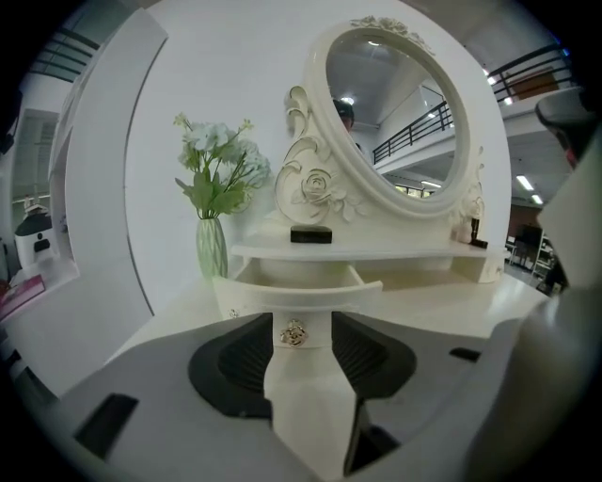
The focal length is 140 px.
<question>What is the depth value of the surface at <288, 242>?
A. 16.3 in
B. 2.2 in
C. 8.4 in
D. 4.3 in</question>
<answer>C.</answer>
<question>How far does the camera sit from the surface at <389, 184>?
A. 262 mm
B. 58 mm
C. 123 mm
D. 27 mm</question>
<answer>A.</answer>
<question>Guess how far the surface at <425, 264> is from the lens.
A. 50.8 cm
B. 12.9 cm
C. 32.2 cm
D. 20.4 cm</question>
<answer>C.</answer>
